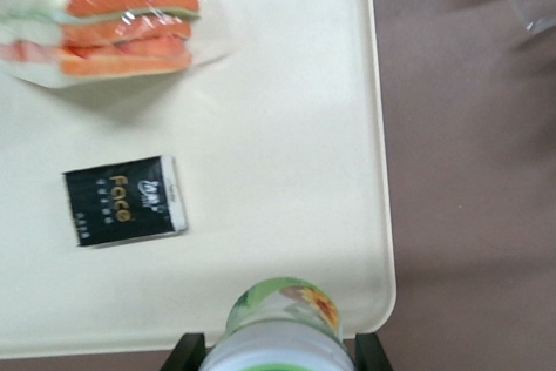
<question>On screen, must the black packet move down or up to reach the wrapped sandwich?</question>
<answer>Up.</answer>
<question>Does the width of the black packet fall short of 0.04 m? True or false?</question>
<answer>False.</answer>
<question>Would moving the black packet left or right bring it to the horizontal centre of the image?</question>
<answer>Right.</answer>
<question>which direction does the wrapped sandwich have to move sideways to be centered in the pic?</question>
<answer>Right.</answer>
